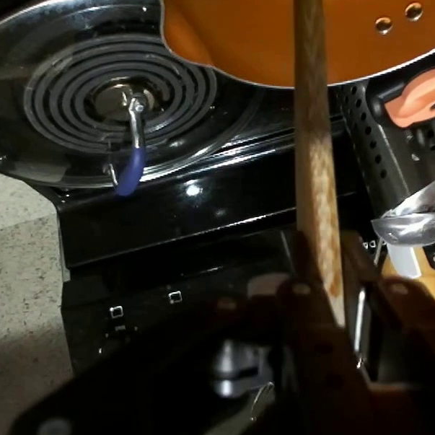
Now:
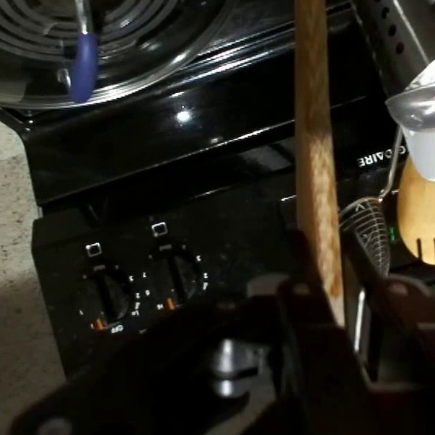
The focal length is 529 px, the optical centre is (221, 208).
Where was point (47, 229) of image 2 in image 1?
[76, 291]
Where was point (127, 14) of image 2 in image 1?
[163, 121]
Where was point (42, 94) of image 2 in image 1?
[77, 175]
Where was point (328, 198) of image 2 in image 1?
moved
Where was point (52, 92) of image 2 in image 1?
[86, 174]
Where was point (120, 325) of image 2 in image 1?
hidden
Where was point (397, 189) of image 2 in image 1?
hidden
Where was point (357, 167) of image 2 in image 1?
hidden
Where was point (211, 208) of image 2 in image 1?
[220, 282]
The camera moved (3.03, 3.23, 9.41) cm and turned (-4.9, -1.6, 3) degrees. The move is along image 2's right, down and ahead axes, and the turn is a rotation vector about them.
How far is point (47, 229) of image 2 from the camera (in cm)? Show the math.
Same point in image 1: (76, 291)
Lens distortion: small
With the camera's turn undone = (76, 291) rotated by (4.9, 1.6, -3) degrees = (96, 252)
Parallax in x = 96 - 47 = 49 px
Pixels from centre = 96 - 221 = -125 px
Depth = (focal length * move right - pixels from centre * move ahead) / parallax = (529 * 3.03 - (-125) * 9.41) / 49 = (1602.87 - (-1176.25)) / 49 = 2779.12 / 49 = 56.7 cm
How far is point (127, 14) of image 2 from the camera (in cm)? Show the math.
Same point in image 1: (163, 121)
Lens distortion: small
With the camera's turn undone = (163, 121) rotated by (4.9, 1.6, -3) degrees = (171, 77)
Parallax in y = 77 - 14 = 63 px
Pixels from centre = 77 - 208 = -131 px
Depth = (focal length * move down - pixels from centre * move ahead) / parallax = (529 * 3.23 - (-131) * 9.41) / 63 = (1708.67 - (-1232.71)) / 63 = 2941.38 / 63 = 46.7 cm
